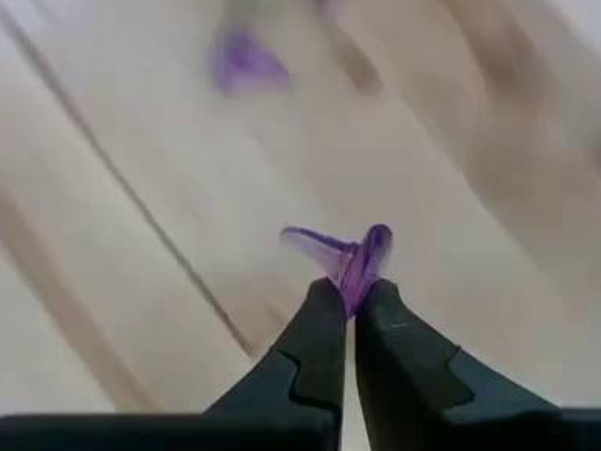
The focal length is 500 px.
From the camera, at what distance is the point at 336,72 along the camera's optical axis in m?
0.161

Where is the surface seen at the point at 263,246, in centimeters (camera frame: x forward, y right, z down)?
(15.9, -1.2, 0.7)

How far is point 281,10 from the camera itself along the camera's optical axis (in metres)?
0.163

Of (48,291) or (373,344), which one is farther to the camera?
(48,291)

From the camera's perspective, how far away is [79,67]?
167mm

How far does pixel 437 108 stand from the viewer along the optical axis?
0.158 meters

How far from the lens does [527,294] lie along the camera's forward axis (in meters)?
0.153

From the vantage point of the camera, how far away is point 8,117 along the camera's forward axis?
167 millimetres

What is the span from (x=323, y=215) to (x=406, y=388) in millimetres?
93

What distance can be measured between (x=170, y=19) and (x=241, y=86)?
3.3cm

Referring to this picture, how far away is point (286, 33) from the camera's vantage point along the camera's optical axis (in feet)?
0.533

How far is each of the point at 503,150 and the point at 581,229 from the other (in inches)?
1.34

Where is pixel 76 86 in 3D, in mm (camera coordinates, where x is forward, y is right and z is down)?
(166, -73, -46)

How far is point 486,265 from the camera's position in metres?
0.154

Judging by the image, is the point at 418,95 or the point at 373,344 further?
the point at 418,95

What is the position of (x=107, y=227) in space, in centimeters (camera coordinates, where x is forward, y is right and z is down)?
(16.3, -6.2, 0.1)

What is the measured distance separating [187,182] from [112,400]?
7.3cm

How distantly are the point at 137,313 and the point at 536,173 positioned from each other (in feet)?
0.436

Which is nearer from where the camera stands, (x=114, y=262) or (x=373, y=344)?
(x=373, y=344)

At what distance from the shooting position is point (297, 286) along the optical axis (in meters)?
0.158

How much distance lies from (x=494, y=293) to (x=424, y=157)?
1.85 inches
